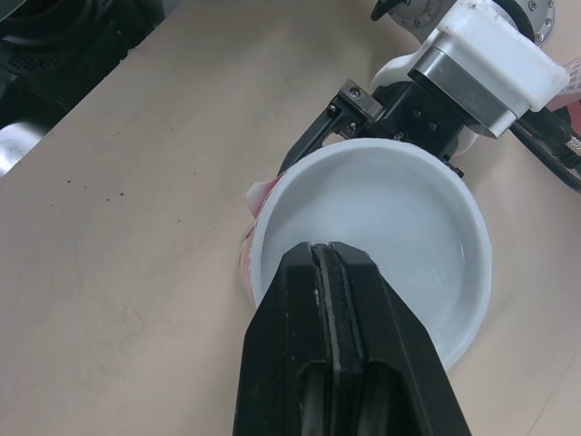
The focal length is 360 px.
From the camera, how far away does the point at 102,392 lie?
0.675 feet

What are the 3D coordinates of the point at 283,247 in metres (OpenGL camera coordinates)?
(-0.003, -0.008, -0.104)

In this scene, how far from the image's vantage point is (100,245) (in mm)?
211

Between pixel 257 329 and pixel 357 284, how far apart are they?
0.069ft

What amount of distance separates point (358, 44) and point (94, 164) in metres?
0.194

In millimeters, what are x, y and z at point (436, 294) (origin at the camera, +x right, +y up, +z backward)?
(42, -21, -103)

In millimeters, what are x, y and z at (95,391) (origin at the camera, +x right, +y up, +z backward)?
(-115, -99, -205)

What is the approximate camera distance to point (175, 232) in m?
0.220

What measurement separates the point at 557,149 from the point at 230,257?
0.575 ft

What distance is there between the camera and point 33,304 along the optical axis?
0.661ft

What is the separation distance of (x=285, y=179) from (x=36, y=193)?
186 mm

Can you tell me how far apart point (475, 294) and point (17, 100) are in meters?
0.444

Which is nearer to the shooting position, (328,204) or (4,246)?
(328,204)

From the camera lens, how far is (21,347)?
19.9 cm

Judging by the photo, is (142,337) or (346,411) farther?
(142,337)

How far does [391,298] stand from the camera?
0.223 ft

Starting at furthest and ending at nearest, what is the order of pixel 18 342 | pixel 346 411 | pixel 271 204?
pixel 18 342, pixel 271 204, pixel 346 411

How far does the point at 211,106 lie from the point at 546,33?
19.3 centimetres

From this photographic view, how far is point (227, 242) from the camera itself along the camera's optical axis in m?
0.226

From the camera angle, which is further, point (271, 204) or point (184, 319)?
point (184, 319)

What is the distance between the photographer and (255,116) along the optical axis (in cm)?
23.5

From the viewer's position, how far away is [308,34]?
0.246 metres

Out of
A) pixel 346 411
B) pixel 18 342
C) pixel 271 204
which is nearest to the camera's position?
pixel 346 411
